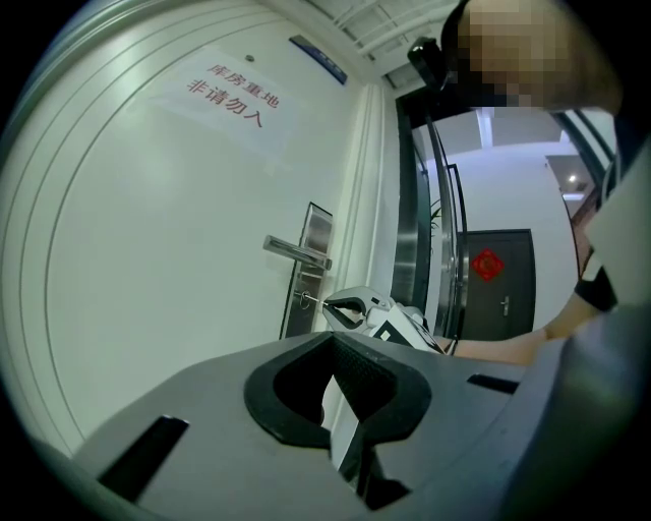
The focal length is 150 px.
Question: What's the distance between the key at (315,300) and the point at (467,284)?
Answer: Approx. 124.3 cm.

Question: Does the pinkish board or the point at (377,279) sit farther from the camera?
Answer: This image doesn't seem to have a pinkish board in it.

